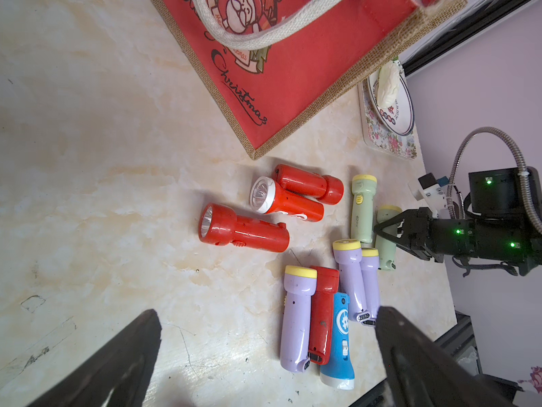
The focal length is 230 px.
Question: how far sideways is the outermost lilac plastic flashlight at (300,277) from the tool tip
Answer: 4.7 cm right.

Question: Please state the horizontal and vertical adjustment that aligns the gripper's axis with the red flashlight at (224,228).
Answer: 4.8 cm left, 5.9 cm down.

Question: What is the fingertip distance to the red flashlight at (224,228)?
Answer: ~17.0 cm.

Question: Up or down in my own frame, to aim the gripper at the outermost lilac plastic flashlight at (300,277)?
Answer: Down.

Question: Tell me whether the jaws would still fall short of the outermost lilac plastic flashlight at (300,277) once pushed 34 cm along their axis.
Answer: No.

